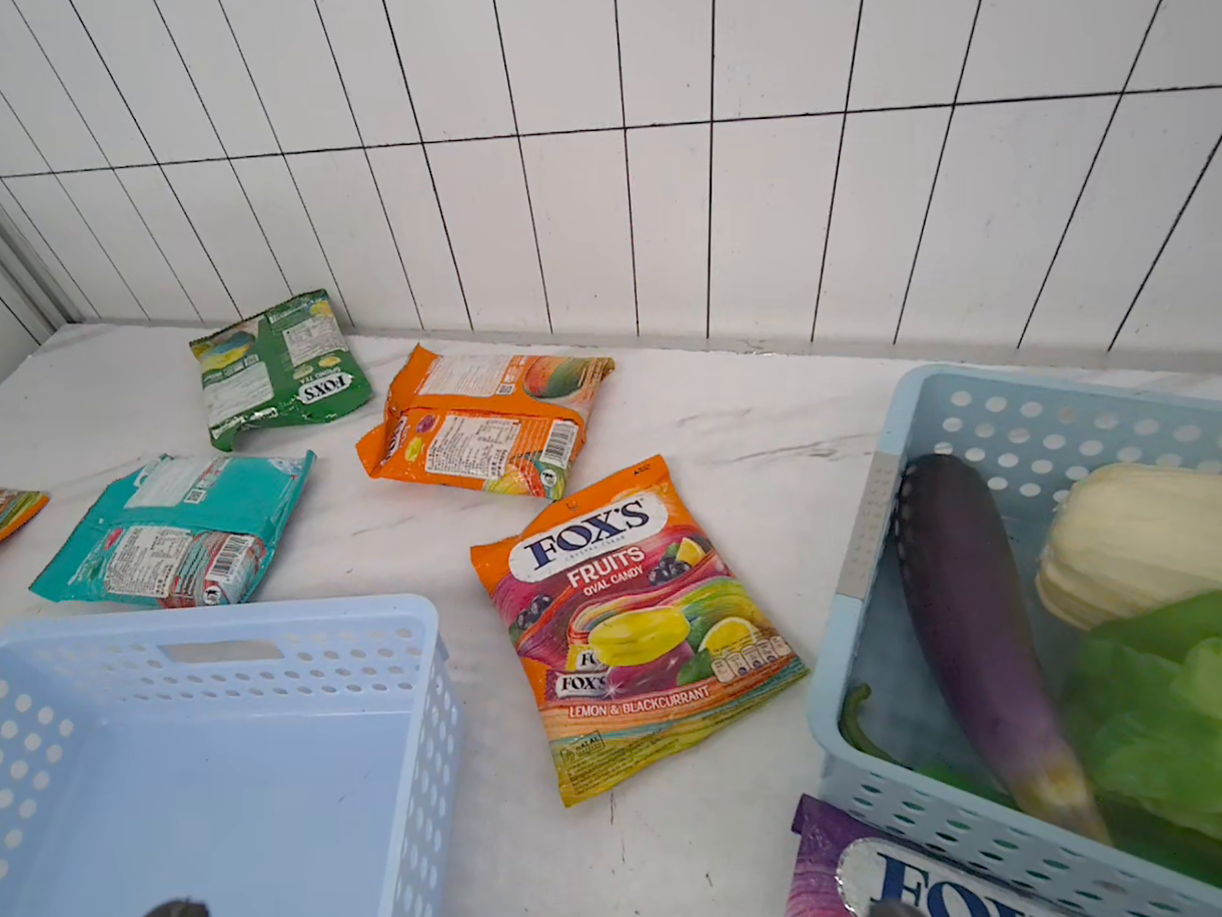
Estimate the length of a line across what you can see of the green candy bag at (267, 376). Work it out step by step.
Physical span ≈ 12.9 cm
Edges: (203, 402), (346, 345)
Apparent span = sqrt((346 - 203)^2 + (402 - 345)^2) = 154 px
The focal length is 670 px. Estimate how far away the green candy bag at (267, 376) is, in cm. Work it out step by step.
Depth = focal length * physical span / apparent span = 670 * 12.9 / 154 = 56.1 cm
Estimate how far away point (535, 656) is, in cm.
36.2
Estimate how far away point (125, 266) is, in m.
0.714
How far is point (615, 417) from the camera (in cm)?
48.4
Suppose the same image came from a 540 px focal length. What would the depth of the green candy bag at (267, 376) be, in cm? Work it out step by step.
Depth = focal length * physical span / apparent span = 540 * 12.9 / 154 = 45.2 cm
